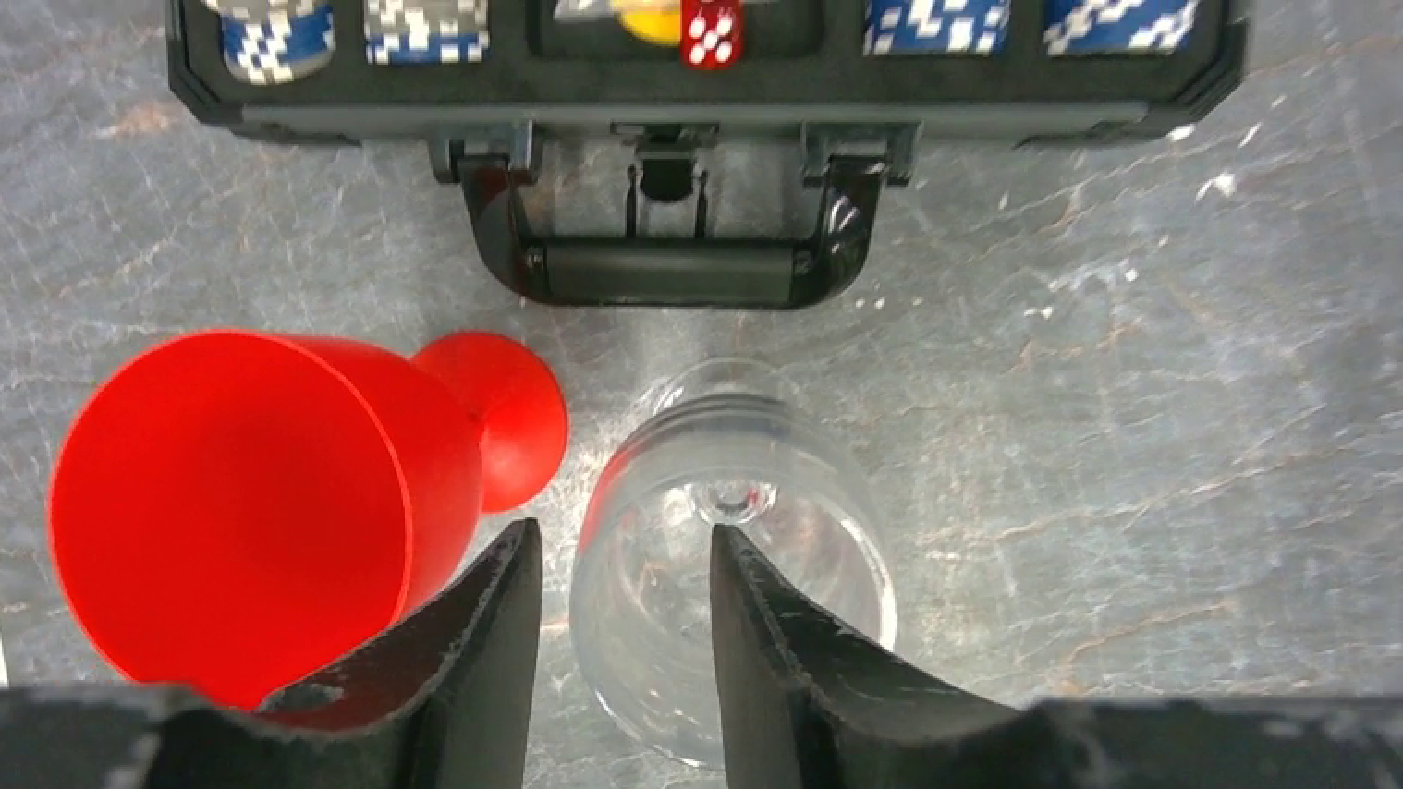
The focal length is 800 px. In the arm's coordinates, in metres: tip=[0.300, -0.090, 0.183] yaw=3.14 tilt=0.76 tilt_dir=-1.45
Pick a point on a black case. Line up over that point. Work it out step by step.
Black case: pixel (566, 78)
Where the gripper would land: (685, 436)
Gap right in the picture ~ -0.033 m
Gap up in the picture ~ 0.120 m
Picture right, in the arm's axes = (cos(yaw), sin(yaw)) = (cos(3.14), sin(3.14)) = (-1.000, 0.002)
Picture up, in the arm's axes = (-sin(yaw), cos(yaw)) = (-0.002, -1.000)
Move = gap right * picture right + gap up * picture up = -0.033 * (-1.000, 0.002) + 0.120 * (-0.002, -1.000) = (0.033, -0.120) m
Target = tip + move = (0.300, -0.090) + (0.033, -0.120) = (0.333, -0.210) m
Distance to move = sqrt(0.033**2 + (-0.120)**2) = 0.124 m
Already lined up (within 0.02 m)? 0.124 >= 0.02, so no
